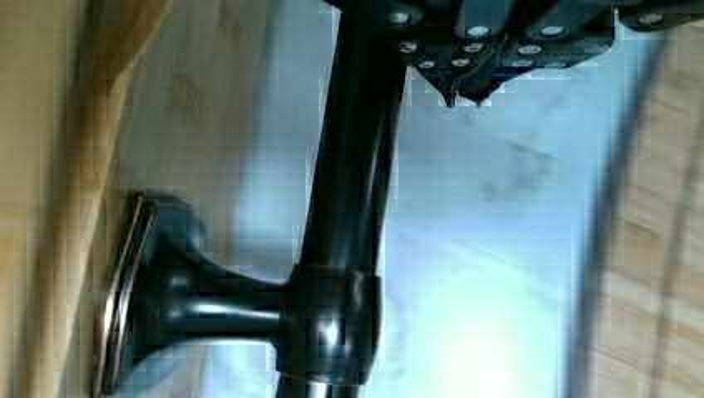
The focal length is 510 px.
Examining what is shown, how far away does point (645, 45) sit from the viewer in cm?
21.9

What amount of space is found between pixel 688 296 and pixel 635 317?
0.024 meters

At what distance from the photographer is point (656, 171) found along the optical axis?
210mm

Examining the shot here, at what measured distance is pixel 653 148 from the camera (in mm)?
212

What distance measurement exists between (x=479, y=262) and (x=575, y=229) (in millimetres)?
41

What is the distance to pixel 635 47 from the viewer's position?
0.718 feet

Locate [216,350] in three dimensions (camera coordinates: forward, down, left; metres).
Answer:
(0.203, 0.062, 0.056)

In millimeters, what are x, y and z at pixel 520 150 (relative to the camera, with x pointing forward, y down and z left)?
(214, -18, -67)

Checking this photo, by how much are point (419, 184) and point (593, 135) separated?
0.075 metres

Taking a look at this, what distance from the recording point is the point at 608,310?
19.9 centimetres

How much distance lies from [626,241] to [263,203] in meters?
0.148

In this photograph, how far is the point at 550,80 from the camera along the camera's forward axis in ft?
0.715

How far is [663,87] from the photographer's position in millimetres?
216

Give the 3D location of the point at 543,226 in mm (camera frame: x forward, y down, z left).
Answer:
(208, 13, -75)

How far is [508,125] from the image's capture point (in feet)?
0.707

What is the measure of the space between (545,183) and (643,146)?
43 mm

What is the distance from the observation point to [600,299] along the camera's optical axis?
7.89 inches
